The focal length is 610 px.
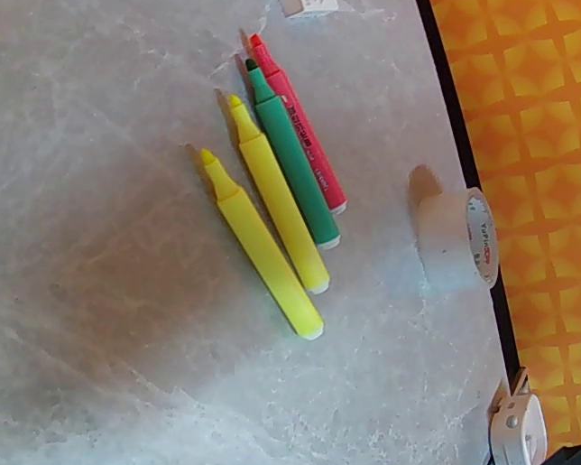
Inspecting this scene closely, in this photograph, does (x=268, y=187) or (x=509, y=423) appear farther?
(x=509, y=423)

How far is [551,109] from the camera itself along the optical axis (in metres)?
0.65

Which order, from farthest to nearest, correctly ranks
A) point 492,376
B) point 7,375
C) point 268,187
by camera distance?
point 492,376 → point 268,187 → point 7,375

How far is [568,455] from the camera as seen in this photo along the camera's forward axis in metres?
0.16

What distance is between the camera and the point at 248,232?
305 millimetres

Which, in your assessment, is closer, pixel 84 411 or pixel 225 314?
pixel 84 411

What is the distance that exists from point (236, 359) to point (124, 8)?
0.18 meters

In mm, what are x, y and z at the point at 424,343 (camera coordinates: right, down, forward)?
(109, 91, 486)

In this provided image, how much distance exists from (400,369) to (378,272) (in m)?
0.07

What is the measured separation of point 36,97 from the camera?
8.73 inches

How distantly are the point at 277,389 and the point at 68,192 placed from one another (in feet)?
0.51

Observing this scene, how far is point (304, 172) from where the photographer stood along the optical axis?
34.9 cm

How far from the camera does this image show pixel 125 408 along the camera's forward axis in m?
0.24

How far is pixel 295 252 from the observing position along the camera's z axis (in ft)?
1.10

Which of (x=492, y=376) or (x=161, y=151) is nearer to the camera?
(x=161, y=151)

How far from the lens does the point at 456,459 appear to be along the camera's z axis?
0.51 meters

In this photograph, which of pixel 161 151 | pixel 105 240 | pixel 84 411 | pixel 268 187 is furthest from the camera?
pixel 268 187

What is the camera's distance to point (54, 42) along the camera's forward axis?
9.12 inches

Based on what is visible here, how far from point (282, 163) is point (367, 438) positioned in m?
0.19

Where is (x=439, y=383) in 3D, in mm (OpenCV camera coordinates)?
(127, 129, 499)

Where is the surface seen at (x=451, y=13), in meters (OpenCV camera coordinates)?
(0.189, -0.263, 0.675)

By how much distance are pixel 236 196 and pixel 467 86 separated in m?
0.48

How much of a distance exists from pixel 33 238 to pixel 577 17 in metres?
0.62
